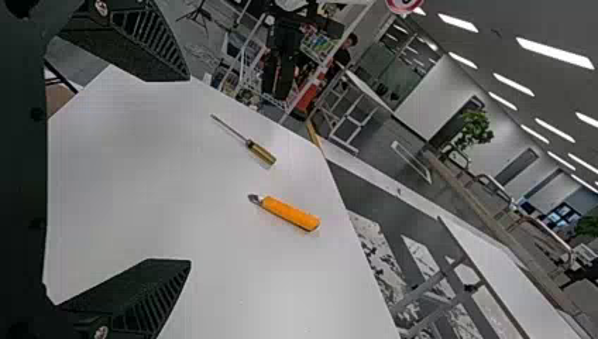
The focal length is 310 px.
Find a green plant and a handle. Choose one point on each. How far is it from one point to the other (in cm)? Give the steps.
Green plant: at (476, 134), depth ≈ 706.1 cm
Handle: at (306, 221), depth ≈ 58.1 cm
Gap in the image plane ≈ 407.6 cm
Depth gap = 706.1 - 58.1 = 648.0 cm
Total distance = √(gap in the image plane² + depth gap²) = √(407.6² + 648.0²) = 765.5 cm
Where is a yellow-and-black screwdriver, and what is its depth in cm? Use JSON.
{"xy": [255, 149], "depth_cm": 69.9}
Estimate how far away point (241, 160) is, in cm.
65.0
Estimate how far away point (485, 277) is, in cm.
107.0
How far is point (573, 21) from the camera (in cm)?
348.0
